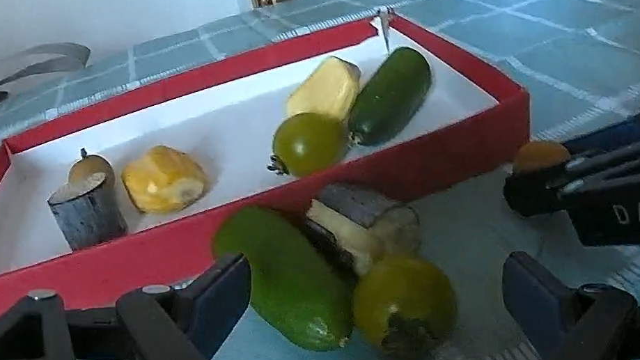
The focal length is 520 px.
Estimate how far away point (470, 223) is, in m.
0.226
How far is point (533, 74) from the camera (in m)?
0.357
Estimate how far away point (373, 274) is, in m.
0.166
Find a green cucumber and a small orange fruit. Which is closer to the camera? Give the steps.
Green cucumber: pixel (284, 278), depth ≈ 17.4 cm
Small orange fruit: pixel (538, 156), depth ≈ 21.4 cm
Comparison: 17.4 < 21.4
Answer: green cucumber
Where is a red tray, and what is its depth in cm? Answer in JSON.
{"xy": [159, 265], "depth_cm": 20.4}
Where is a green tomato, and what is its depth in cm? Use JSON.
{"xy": [402, 307], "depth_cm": 15.5}
